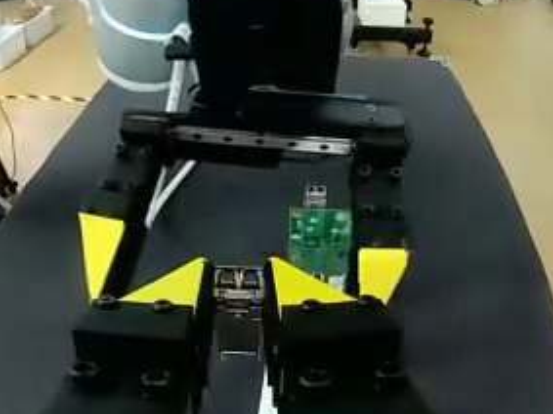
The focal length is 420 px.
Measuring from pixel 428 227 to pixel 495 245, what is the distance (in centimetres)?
8.6

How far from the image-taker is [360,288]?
0.137 m

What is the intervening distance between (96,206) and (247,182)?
386mm

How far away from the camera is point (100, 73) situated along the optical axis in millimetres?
2334

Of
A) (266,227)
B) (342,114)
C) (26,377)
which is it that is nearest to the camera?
(342,114)

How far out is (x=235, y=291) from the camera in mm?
114

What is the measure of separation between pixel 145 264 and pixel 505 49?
284.0 cm

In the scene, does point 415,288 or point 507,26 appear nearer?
point 415,288

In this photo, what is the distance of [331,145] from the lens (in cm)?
18.4

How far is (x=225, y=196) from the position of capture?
1.701 feet

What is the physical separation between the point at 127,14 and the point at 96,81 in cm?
226.9

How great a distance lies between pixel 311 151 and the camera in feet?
0.609

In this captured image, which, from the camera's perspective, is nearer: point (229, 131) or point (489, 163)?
point (229, 131)

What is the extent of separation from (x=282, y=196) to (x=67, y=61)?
8.587ft

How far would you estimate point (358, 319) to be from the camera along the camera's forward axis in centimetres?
8.6

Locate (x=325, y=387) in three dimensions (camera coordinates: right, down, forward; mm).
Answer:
(10, 35, 74)

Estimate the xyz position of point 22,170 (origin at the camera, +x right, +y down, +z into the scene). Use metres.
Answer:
(-1.191, -0.116, 1.689)

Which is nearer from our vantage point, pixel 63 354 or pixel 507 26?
pixel 63 354

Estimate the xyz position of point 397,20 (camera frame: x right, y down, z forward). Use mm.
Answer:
(792, -1151, 2356)

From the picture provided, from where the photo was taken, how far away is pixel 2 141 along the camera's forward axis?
6.049 feet

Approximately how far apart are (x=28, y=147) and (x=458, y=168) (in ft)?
6.503

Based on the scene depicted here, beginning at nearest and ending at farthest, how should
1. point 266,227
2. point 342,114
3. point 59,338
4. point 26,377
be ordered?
point 342,114, point 26,377, point 59,338, point 266,227

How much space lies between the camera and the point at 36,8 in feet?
9.494
